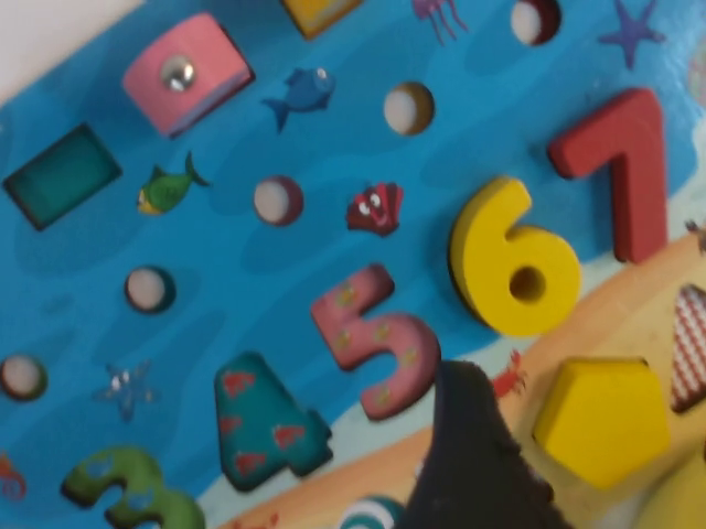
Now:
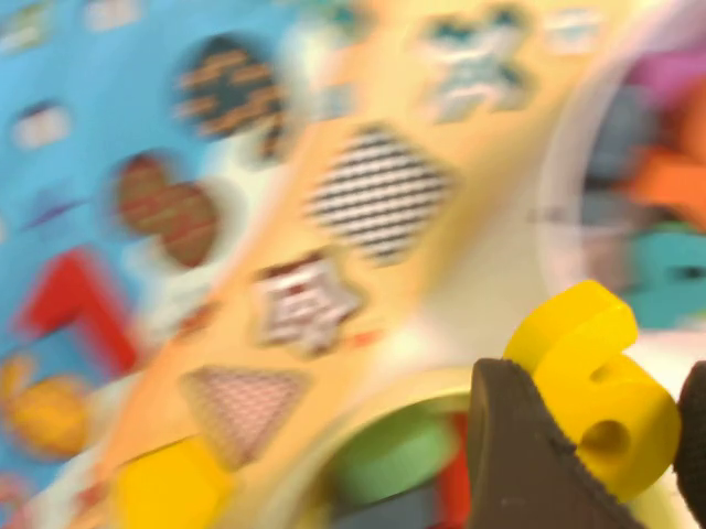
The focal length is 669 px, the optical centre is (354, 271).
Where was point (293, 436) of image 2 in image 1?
out of view
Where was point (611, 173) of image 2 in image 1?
out of view
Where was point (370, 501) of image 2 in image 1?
out of view
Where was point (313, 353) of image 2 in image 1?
out of view
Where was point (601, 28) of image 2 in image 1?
out of view
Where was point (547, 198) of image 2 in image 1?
out of view
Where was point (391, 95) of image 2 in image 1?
out of view
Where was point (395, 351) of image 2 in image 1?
out of view
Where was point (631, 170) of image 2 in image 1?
out of view
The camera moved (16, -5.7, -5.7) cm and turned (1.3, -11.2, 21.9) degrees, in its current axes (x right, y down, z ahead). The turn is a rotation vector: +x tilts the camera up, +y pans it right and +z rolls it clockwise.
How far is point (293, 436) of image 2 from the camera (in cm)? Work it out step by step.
In image 1: out of view, so can't triangulate
Estimated depth ≈ 22.0 cm
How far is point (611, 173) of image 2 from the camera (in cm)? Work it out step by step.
In image 1: out of view, so can't triangulate
Estimated depth ≈ 19.4 cm
